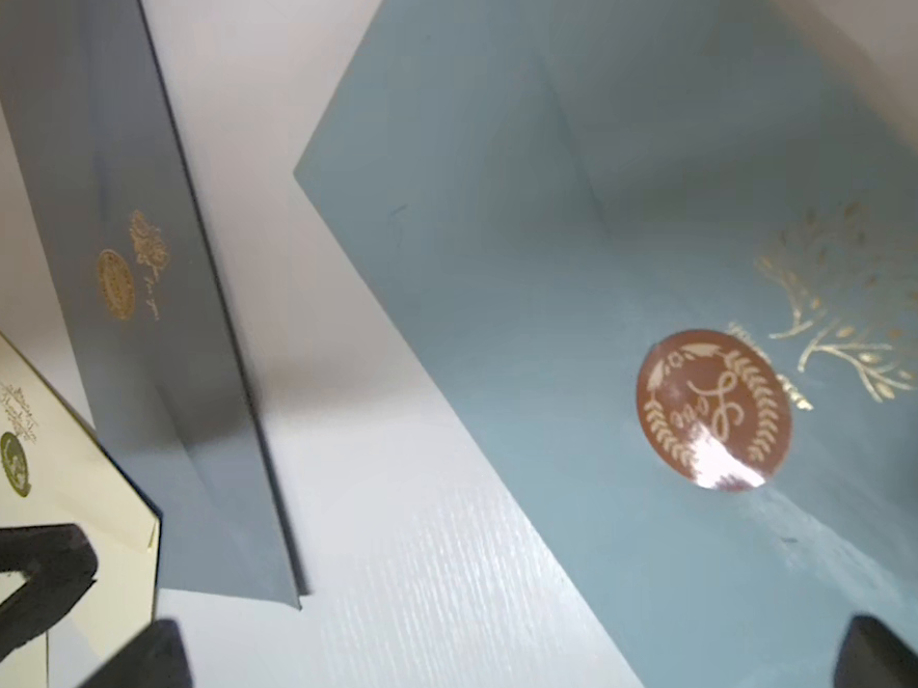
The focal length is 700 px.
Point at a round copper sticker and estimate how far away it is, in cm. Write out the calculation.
Position in the image: (712, 407)
Endpoints: (714, 331), (714, 488)
Apparent size = 488 - 331 = 157 px
Physical size ~ 3.0 cm
Depth = focal length * physical size / apparent size = 700 * 3.0 / 157 = 13.4 cm
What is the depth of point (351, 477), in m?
0.20
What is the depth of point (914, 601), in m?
0.12
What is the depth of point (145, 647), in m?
0.09
